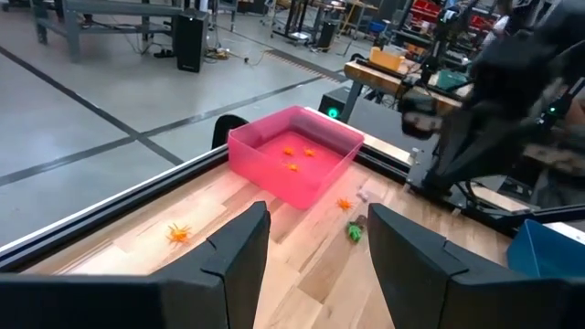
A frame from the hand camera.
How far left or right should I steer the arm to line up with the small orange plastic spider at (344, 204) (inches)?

3.1 inches to the right

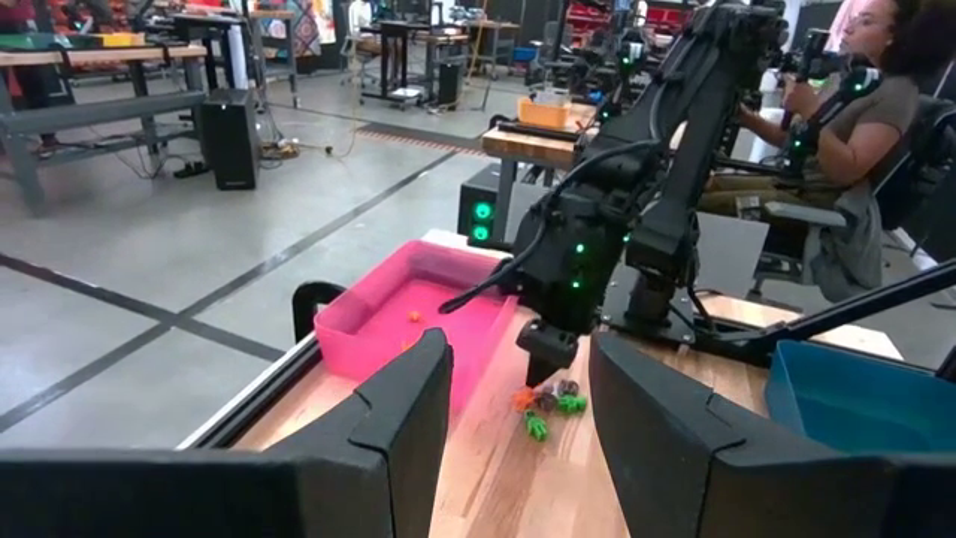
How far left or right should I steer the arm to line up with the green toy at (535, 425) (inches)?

1.8 inches to the right

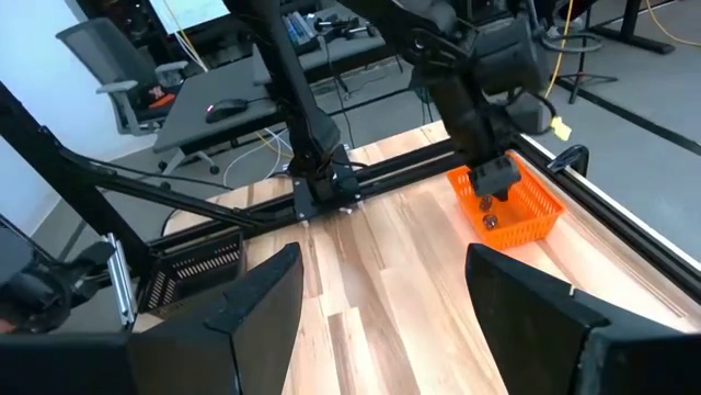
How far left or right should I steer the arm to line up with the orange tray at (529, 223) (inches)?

8.5 inches to the right

